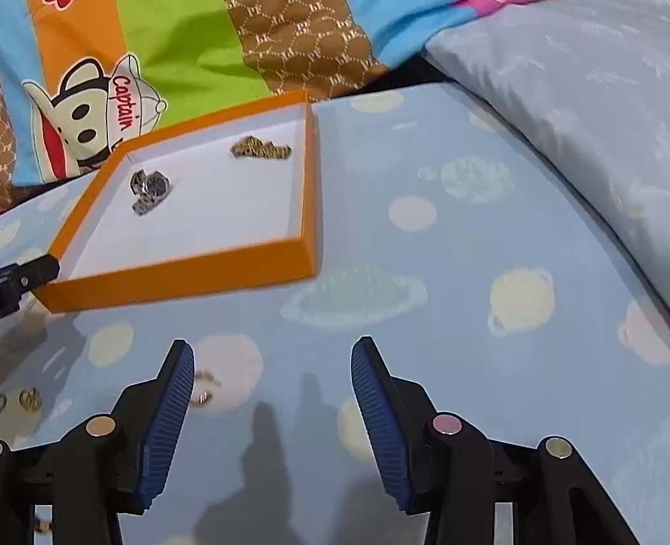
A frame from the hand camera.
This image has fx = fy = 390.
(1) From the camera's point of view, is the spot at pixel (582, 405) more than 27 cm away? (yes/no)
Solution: no
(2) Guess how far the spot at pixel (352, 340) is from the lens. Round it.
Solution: In camera coordinates, the spot at pixel (352, 340) has a depth of 18 cm.
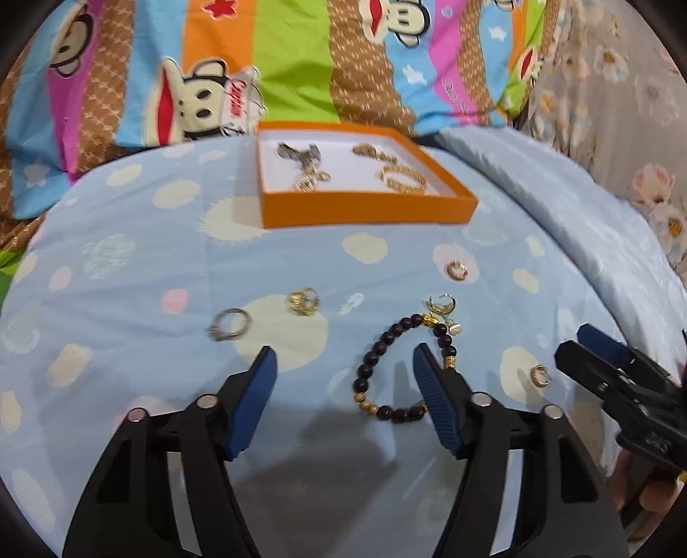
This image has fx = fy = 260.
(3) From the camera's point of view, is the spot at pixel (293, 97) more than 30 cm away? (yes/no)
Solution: yes
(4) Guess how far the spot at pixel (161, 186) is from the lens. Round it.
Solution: In camera coordinates, the spot at pixel (161, 186) has a depth of 21 cm.
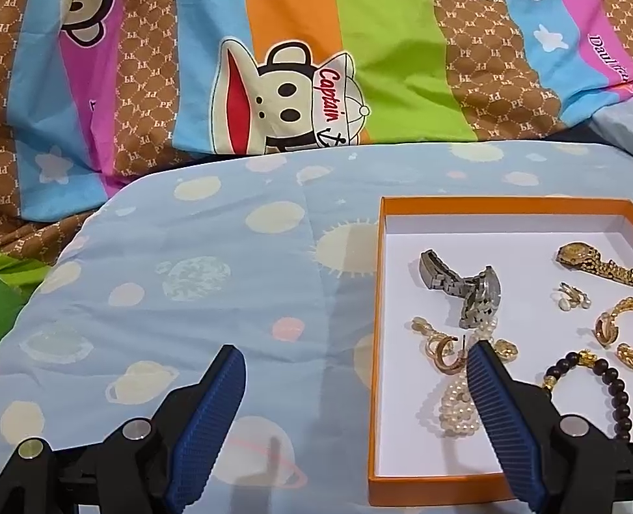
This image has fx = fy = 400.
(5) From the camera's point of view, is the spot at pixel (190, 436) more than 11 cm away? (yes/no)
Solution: no
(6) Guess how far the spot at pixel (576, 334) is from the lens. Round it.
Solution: In camera coordinates, the spot at pixel (576, 334) has a depth of 19 cm.
